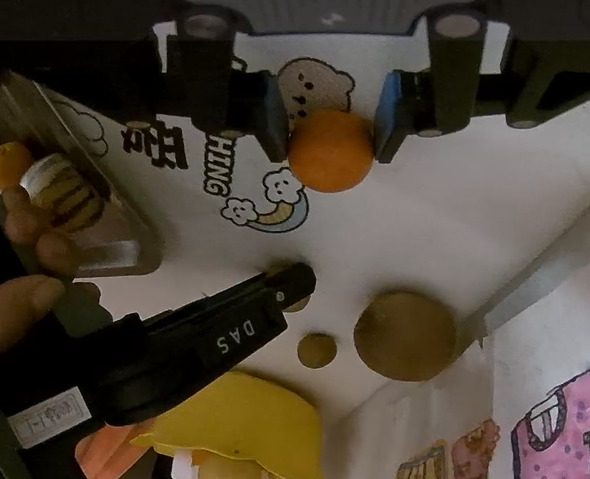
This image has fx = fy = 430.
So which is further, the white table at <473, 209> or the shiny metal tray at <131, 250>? The shiny metal tray
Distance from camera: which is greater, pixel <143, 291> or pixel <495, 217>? Pixel <143, 291>
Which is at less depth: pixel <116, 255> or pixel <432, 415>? Pixel <432, 415>
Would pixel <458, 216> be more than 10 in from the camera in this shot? No
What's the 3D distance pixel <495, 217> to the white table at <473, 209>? 0.5 in
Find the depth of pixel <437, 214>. 7.7 in
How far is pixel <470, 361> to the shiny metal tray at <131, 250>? 8.7 in
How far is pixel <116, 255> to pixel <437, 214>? 8.4 in
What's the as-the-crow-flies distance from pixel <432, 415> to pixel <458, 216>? 5.3 in
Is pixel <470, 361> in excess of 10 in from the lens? No
